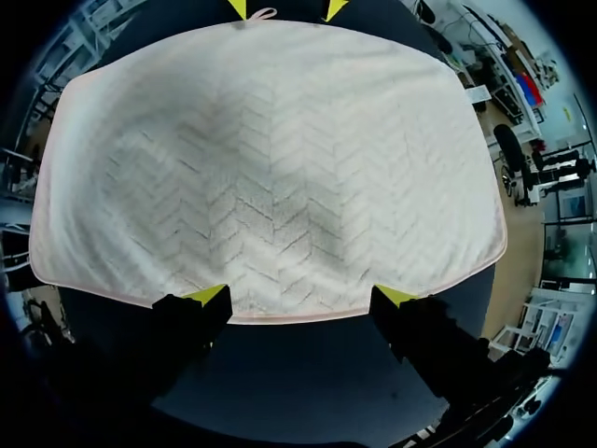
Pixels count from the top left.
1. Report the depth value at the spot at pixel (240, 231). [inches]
Roughly 5.7 in.
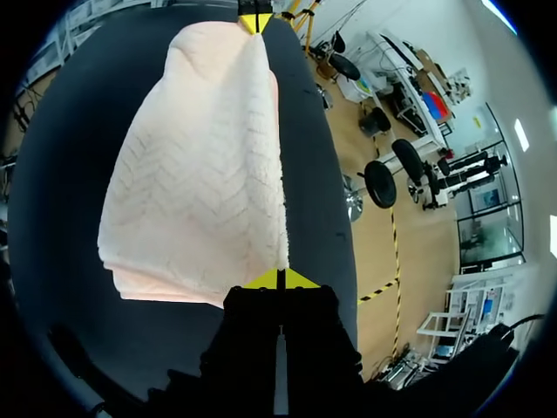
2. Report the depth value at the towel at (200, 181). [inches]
Roughly 6.6 in.
